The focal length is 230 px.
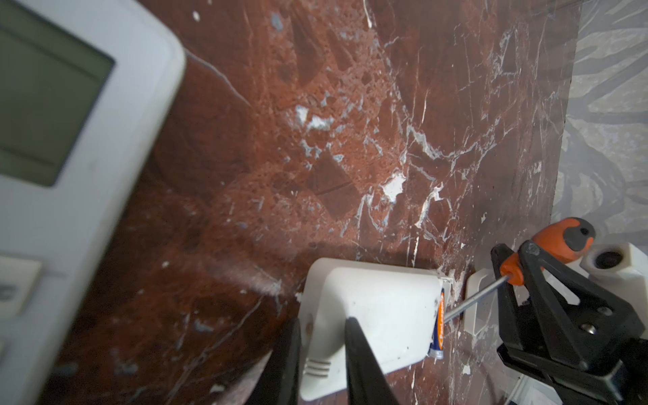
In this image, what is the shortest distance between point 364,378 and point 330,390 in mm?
47

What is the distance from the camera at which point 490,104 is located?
0.695ft

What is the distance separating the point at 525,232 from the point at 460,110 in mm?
290

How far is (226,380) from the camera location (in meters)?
0.084

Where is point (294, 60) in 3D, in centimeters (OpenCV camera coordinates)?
(-1.1, -5.1, 8.8)

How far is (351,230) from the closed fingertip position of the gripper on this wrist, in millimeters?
46

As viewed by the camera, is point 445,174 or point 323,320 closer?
point 323,320

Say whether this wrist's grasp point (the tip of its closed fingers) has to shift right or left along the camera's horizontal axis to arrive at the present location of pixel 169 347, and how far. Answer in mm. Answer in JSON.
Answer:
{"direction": "left", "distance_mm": 48}

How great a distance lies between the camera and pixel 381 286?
0.108 metres

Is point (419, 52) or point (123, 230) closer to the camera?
point (123, 230)

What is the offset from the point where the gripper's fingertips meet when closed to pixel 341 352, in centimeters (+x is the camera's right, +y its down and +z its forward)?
(0.9, 0.9, 0.2)

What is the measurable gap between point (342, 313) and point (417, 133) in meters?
0.110

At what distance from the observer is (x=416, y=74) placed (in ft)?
0.449

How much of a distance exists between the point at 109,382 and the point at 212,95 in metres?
0.083

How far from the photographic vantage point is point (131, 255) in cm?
6.4

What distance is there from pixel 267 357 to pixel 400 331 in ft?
0.226

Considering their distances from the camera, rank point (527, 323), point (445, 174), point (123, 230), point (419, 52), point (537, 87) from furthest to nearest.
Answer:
1. point (537, 87)
2. point (527, 323)
3. point (445, 174)
4. point (419, 52)
5. point (123, 230)

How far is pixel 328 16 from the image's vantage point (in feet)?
0.311

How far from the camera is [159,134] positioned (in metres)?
0.065

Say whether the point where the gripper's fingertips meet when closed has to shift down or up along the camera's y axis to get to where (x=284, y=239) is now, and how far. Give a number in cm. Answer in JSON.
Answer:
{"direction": "up", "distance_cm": 3.7}

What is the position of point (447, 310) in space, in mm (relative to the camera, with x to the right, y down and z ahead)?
(109, 89, 199)

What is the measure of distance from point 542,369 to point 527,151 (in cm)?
25.0

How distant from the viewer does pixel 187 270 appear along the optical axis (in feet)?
0.238

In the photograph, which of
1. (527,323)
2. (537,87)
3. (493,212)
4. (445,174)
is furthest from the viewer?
(537,87)

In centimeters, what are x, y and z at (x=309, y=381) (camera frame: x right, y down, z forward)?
(-0.5, 6.8, 9.2)

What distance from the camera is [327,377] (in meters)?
0.095

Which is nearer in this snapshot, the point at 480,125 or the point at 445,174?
the point at 445,174
